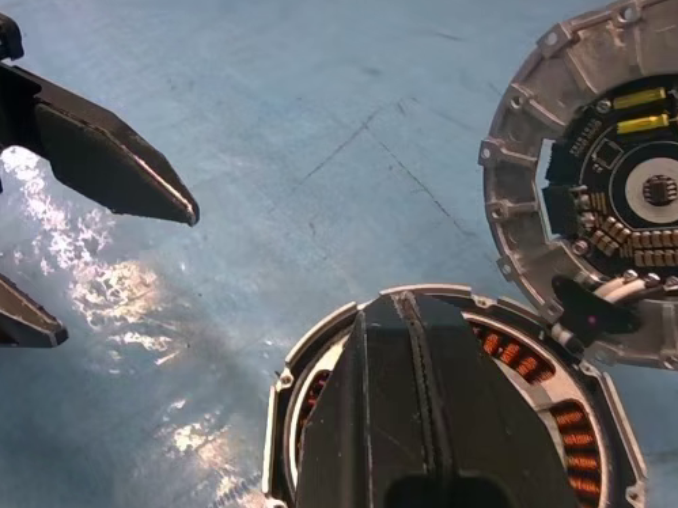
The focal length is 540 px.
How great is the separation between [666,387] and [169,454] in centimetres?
16.1

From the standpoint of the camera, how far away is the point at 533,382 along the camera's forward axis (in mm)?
148

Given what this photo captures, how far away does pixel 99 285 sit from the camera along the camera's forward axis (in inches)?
8.34

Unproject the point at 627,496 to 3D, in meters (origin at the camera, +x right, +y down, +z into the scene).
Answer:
(0.067, 0.057, 0.124)

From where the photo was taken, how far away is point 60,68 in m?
0.33

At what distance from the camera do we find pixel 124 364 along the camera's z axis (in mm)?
187

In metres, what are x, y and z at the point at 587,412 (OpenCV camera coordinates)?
(0.065, 0.041, 0.140)

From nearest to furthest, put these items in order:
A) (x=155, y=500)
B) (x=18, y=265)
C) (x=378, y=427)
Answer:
(x=378, y=427) < (x=155, y=500) < (x=18, y=265)

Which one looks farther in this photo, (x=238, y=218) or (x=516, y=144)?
(x=238, y=218)

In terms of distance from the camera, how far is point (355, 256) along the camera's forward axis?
0.22 metres

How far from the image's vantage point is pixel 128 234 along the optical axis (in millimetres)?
231

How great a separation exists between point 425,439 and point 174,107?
27.0cm

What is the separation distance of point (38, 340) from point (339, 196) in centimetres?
15.2

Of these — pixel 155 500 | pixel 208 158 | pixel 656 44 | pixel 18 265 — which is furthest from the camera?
pixel 208 158

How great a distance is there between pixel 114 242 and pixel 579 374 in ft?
0.60

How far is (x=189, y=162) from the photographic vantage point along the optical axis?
0.26m

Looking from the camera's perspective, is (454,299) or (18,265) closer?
(454,299)

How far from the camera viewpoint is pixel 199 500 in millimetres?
156

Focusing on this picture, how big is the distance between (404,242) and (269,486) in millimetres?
117

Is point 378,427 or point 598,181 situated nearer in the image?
point 378,427

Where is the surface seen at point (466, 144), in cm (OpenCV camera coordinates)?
(6.3, -5.4, 26.4)

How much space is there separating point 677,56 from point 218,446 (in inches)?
6.27

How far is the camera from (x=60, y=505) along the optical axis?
157 millimetres
